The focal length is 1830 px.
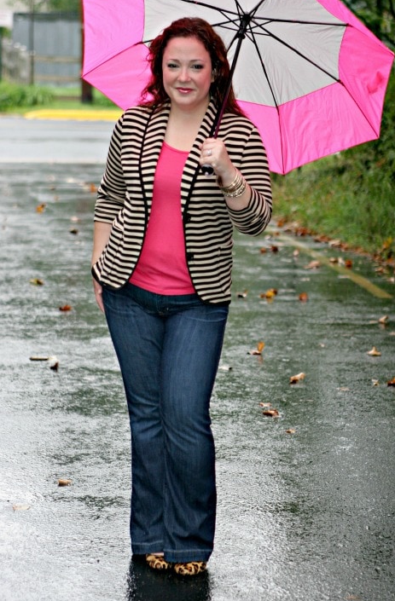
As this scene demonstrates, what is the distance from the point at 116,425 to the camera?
9572mm

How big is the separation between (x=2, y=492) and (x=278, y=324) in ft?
19.8

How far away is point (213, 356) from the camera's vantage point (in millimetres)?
6507

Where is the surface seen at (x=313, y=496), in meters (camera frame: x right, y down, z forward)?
(0.51, 0.86, 8.06)

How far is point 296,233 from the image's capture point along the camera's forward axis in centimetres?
2275

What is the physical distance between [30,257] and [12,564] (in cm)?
1173

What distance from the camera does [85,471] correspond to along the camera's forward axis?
8404mm

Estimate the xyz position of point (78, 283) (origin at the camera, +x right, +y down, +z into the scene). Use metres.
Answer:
(-1.06, -0.15, 16.18)

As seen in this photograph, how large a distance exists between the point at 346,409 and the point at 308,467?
1.65 meters

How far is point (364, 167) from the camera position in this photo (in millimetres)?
22925

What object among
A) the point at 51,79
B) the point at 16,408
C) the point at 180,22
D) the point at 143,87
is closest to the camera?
the point at 180,22

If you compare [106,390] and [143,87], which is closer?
[143,87]

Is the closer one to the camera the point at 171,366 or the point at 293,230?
the point at 171,366

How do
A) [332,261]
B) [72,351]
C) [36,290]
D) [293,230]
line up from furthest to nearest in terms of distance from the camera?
1. [293,230]
2. [332,261]
3. [36,290]
4. [72,351]

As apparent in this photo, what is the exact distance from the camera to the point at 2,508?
765 cm

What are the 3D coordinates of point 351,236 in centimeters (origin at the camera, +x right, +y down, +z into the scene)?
(175, -73, 2081)

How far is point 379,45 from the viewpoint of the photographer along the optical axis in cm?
746

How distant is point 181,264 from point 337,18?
143 centimetres

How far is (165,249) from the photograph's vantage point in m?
6.33

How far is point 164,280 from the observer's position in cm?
641

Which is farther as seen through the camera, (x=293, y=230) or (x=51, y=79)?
(x=51, y=79)

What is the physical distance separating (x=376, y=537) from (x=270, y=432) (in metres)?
2.28

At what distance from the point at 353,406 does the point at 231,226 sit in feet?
13.4
